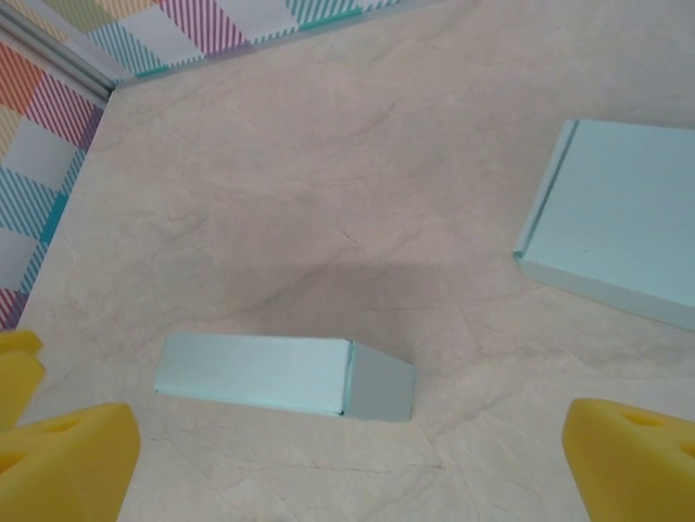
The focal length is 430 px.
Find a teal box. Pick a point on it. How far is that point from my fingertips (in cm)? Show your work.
Where the fingertips would meet: at (349, 423), depth: about 9.3 cm
Teal box: at (609, 233), depth: about 24.8 cm
Forward = object depth - fingertip depth = 24.8 - 9.3 = 15.5 cm
Right of the fingertips: about 15.5 cm
Down from the fingertips: about -5.2 cm
Straight-line distance = sqrt(forward^2 + right^2 + down^2) = sqrt(15.5^2 + 15.5^2 + (-5.2)^2) = 22.5 cm
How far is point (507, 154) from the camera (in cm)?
33.9
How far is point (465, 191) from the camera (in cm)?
34.6
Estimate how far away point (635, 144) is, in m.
0.256
